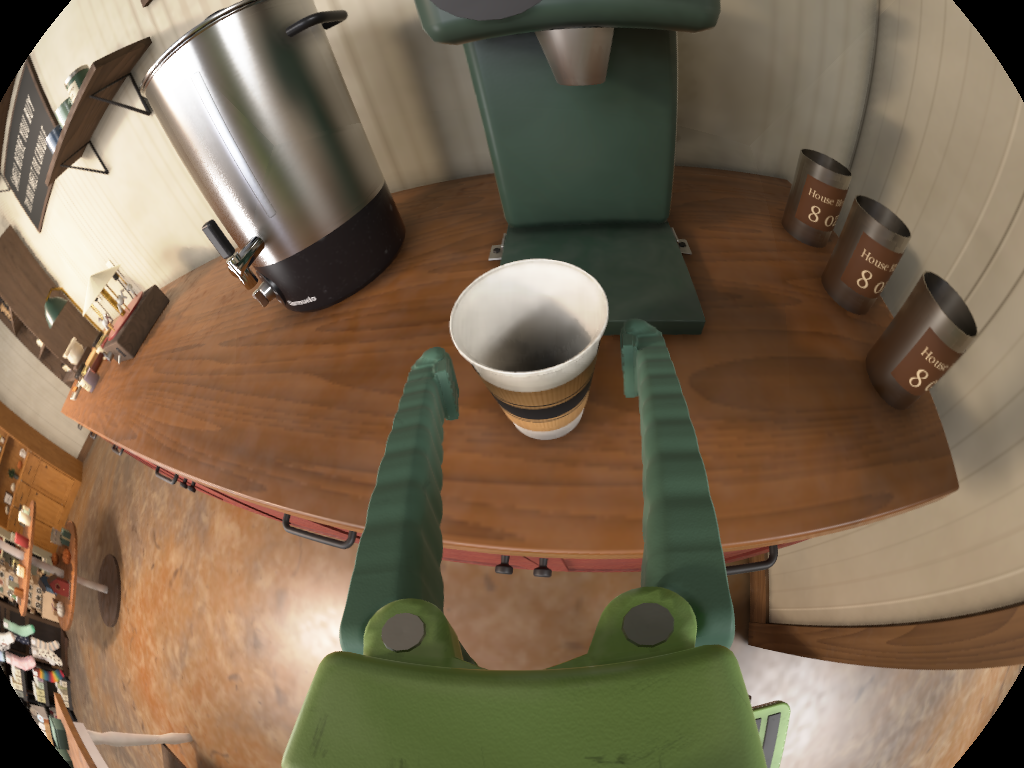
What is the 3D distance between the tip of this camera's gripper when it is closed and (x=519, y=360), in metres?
0.05

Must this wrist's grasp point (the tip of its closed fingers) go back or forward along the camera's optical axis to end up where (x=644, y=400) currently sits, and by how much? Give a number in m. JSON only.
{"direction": "back", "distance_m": 0.096}

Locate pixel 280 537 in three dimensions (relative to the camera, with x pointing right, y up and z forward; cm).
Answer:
(-98.7, -65.5, 117.8)

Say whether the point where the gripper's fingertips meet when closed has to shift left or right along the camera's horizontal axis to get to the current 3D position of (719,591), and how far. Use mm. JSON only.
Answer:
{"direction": "right", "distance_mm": 24}

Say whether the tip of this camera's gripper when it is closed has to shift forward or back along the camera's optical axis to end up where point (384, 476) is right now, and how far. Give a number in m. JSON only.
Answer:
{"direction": "back", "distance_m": 0.120}

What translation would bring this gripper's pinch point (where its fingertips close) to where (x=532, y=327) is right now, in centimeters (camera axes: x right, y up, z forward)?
(-0.2, 2.7, 2.6)

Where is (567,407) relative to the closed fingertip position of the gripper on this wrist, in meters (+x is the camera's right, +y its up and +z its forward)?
(0.018, -0.029, -0.013)

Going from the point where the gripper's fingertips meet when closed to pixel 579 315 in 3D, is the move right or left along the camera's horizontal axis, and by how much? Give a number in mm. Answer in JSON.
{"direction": "right", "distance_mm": 28}

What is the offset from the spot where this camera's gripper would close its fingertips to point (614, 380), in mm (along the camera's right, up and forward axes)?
(69, -12, 54)

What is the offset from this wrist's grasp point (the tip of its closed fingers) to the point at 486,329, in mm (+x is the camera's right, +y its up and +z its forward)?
(-34, 22, 4)

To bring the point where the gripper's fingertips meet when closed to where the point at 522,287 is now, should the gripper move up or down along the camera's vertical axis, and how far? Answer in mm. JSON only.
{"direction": "up", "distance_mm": 50}

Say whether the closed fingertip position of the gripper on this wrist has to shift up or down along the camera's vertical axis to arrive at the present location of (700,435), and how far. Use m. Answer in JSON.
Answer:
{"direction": "down", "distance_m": 0.055}

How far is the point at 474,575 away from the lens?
1018 mm

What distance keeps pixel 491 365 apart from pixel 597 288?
3.72 inches

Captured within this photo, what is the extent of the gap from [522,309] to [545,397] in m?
0.08

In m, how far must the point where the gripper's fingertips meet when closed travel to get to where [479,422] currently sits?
0.08

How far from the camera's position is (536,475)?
255 millimetres

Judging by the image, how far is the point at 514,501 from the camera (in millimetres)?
247

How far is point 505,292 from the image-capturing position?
230 mm

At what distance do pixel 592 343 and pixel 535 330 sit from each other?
0.308 feet
